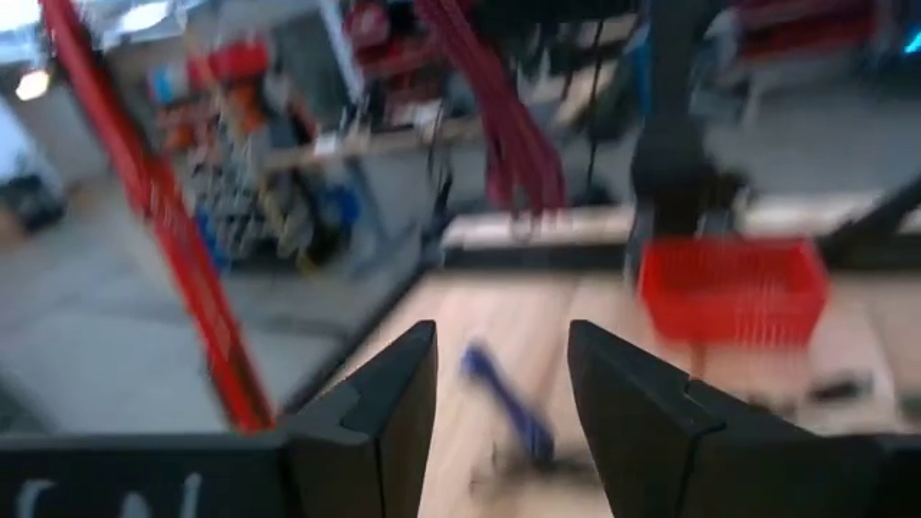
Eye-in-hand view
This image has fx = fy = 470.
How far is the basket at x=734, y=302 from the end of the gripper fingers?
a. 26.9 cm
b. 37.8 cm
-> b
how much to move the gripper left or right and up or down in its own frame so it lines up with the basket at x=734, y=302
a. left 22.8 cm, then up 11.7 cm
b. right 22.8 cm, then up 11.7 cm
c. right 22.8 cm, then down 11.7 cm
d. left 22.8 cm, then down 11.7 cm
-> c
